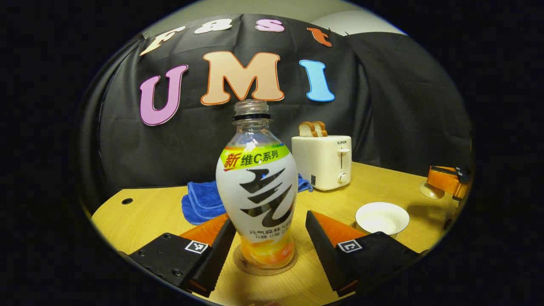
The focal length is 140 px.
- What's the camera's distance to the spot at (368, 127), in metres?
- About 0.808 metres.
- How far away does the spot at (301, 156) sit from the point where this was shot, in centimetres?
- Around 48.4 centimetres.
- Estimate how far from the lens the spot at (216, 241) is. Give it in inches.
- About 3.2 inches from the camera.
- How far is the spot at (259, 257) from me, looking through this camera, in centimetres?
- Maybe 10.8 centimetres.
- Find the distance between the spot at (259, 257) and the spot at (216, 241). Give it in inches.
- I get 2.5 inches.
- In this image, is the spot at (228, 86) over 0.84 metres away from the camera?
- No
